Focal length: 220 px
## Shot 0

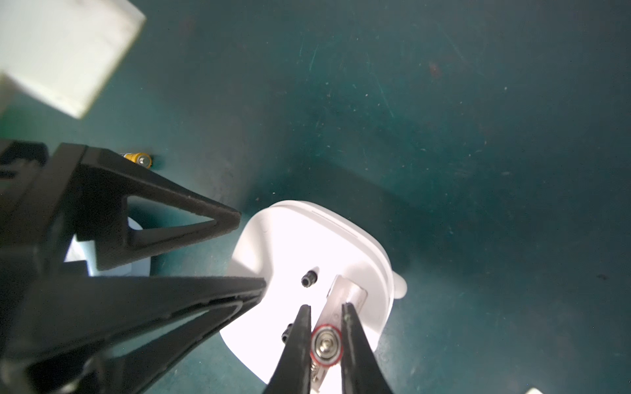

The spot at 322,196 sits 15.5 cm from the camera.
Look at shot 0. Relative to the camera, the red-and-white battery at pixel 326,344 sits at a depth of 8.4 cm.
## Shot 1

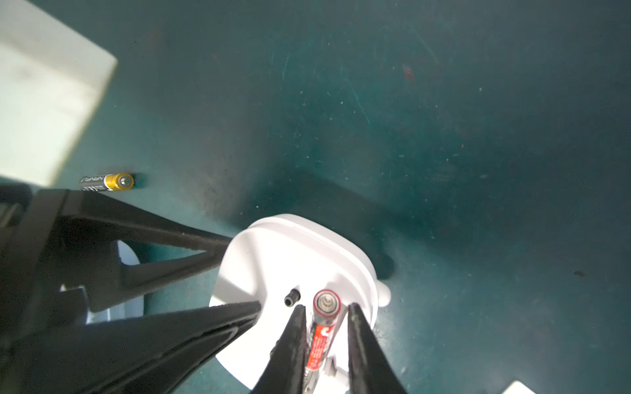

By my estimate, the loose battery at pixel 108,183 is 20.1 cm from the camera.
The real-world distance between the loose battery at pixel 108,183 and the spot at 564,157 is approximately 33.2 cm.
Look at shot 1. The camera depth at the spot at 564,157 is 11.6 cm.
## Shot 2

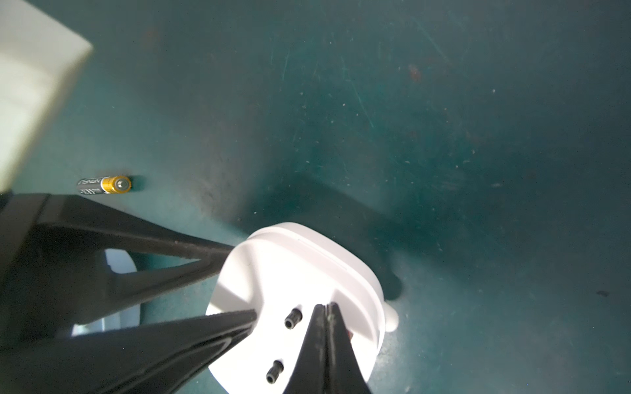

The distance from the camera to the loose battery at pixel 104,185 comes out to 19.1 cm.
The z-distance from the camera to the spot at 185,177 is 17.7 cm.
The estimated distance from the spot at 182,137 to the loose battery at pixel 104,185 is 8.7 cm.
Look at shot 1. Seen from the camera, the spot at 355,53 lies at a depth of 14.0 cm.
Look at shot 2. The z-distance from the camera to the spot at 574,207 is 10.6 cm.
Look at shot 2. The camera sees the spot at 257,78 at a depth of 15.2 cm.
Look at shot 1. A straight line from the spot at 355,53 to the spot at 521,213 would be 13.0 cm long.
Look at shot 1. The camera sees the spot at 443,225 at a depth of 13.0 cm.
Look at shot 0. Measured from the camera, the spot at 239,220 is 15.0 cm away.
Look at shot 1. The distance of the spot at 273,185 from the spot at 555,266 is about 17.2 cm.
